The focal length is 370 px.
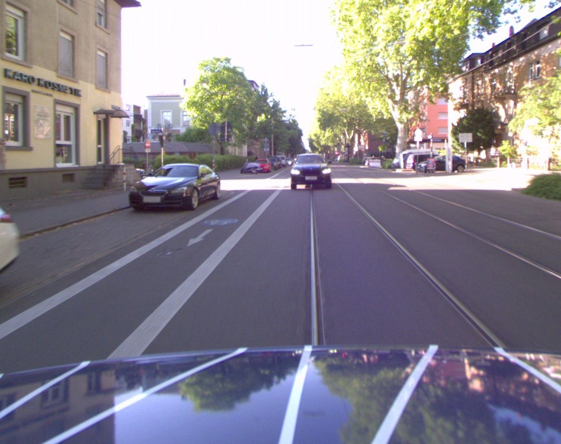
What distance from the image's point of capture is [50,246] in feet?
25.6

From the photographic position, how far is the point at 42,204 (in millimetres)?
12837

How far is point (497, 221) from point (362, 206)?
409 centimetres

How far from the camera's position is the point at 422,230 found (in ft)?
26.9

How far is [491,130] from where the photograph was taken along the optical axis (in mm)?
39628

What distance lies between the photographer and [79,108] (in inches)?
636

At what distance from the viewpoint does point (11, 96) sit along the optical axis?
12.7 m

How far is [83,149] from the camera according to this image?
55.2 feet

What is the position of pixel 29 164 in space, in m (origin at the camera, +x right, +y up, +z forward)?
(-8.85, 2.14, 13.78)

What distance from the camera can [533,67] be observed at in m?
33.5

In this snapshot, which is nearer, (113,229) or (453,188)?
(113,229)

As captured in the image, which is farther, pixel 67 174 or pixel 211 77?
pixel 211 77

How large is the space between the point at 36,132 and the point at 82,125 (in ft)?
9.29

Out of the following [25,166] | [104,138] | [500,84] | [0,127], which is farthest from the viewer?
[500,84]

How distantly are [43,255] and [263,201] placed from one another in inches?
314

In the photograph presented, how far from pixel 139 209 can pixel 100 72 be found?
35.7 ft

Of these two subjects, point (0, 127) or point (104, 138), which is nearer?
point (0, 127)

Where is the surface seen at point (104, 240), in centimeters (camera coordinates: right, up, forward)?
(-369, -32, 834)

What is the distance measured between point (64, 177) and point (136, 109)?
63143 mm

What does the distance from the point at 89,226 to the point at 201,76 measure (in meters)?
36.2

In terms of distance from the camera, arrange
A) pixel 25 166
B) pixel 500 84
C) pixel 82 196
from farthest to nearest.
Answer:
pixel 500 84 → pixel 82 196 → pixel 25 166

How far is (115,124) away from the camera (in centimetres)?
1925

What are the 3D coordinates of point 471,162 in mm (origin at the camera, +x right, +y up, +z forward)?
(24145, 7503, 44363)
